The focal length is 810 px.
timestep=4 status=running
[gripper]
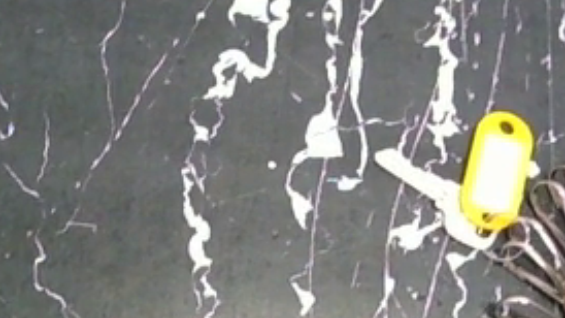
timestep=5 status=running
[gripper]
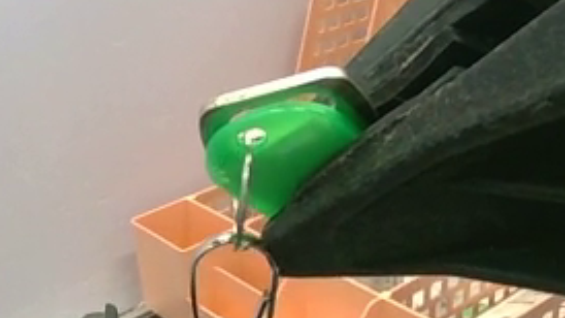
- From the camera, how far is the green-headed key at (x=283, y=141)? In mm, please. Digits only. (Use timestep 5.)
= 112
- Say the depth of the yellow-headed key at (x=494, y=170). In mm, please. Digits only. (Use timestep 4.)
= 298
